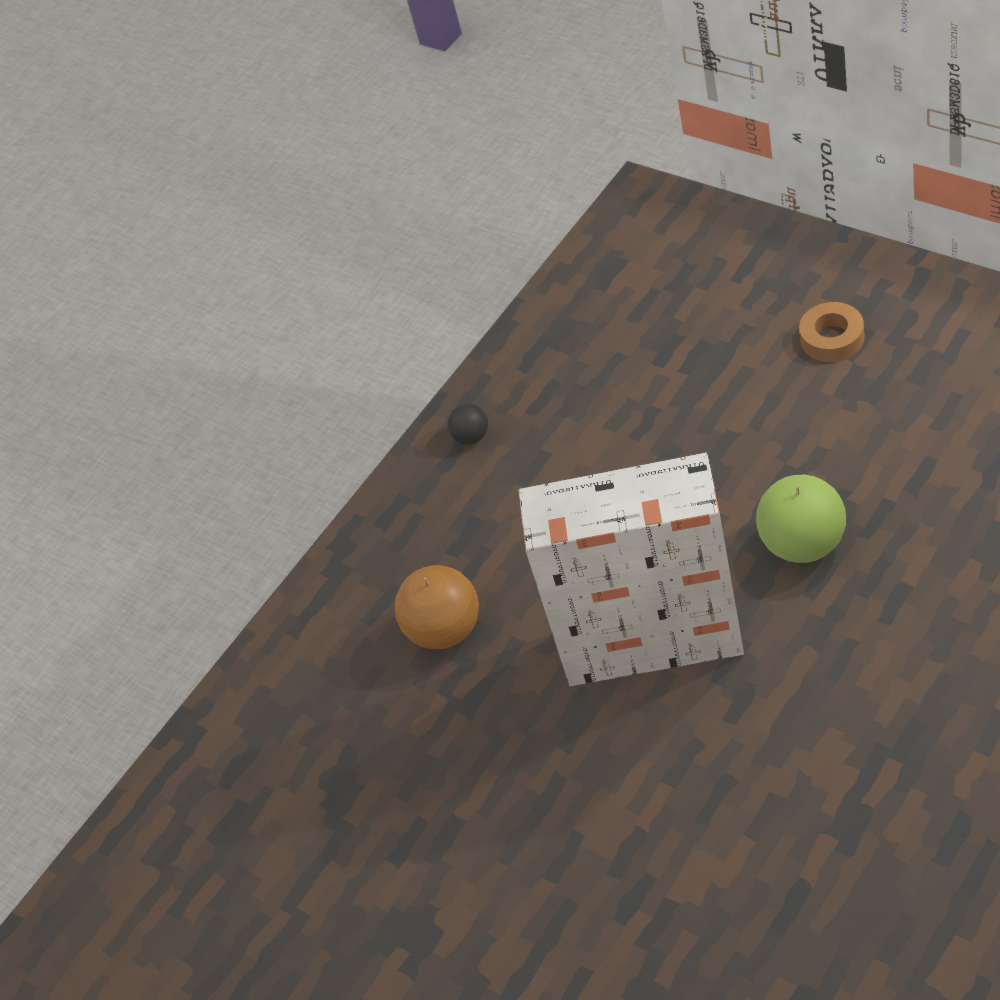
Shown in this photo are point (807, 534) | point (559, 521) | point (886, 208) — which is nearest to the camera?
point (559, 521)

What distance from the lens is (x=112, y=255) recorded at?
10.106ft

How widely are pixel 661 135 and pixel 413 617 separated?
5.371 feet

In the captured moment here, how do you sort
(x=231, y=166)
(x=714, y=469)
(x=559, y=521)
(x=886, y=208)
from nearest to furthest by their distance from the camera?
(x=559, y=521)
(x=714, y=469)
(x=886, y=208)
(x=231, y=166)

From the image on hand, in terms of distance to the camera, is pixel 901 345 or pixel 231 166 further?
pixel 231 166

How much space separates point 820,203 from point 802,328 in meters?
0.342

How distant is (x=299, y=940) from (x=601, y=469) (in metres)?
0.527

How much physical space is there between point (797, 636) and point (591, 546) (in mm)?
246

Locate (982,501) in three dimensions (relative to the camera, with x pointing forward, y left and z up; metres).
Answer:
(1.578, -0.431, -0.001)

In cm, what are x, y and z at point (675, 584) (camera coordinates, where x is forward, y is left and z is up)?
(144.1, -14.3, -6.9)

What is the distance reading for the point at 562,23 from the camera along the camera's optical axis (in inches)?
126.92

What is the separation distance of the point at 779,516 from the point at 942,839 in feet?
1.011

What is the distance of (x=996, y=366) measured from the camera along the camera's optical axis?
166.8 cm

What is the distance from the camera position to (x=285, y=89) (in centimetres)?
327.0

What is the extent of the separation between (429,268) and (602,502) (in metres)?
1.558

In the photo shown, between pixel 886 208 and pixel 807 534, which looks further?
pixel 886 208

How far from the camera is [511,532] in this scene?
1664 mm

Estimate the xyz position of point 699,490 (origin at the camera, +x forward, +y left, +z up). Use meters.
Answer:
(1.389, -0.157, 0.007)

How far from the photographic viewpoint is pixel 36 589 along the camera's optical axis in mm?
2645

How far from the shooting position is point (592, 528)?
1388mm

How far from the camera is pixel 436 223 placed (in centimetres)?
296.2

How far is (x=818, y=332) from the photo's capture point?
173.8cm
